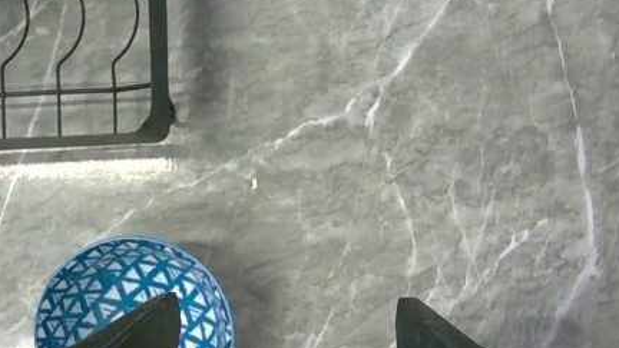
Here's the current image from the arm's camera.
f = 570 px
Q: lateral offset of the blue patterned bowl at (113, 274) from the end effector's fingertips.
left by 118 millimetres
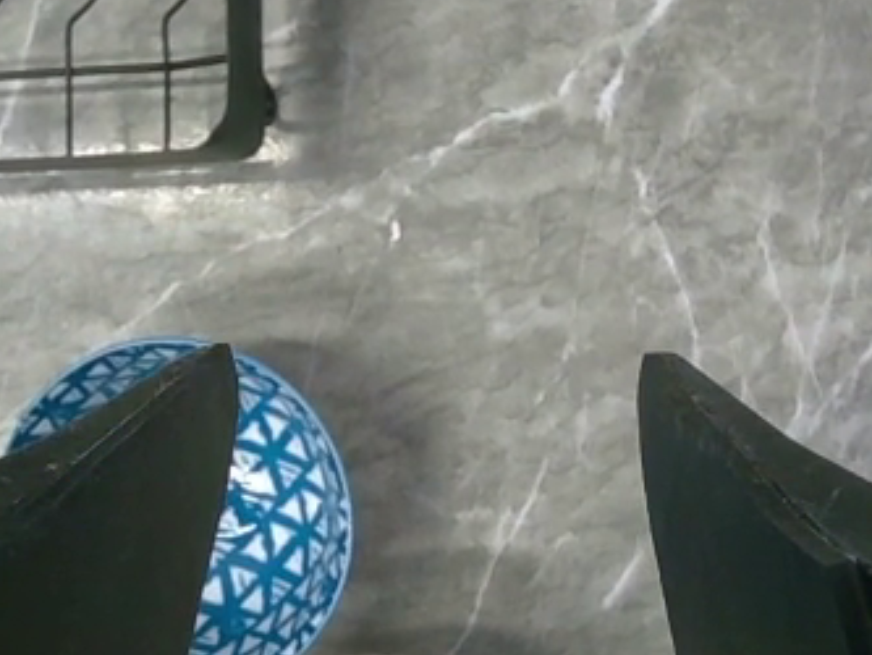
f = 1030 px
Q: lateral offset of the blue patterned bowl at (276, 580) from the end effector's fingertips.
left by 62 millimetres
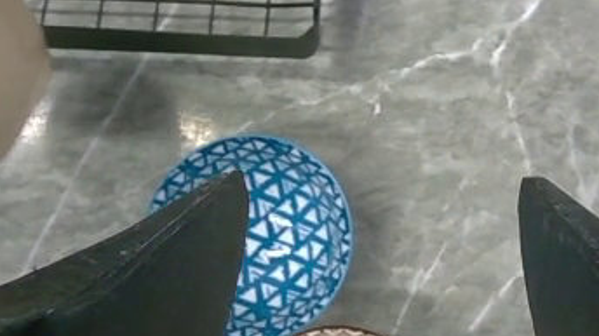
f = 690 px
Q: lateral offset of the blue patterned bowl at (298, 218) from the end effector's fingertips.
left by 62 millimetres
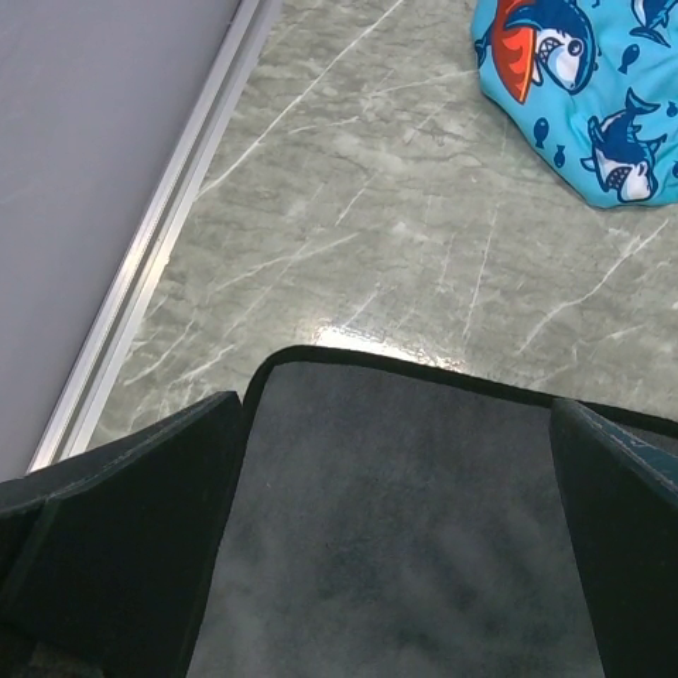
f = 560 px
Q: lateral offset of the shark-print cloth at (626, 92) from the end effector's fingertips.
right by 132 millimetres
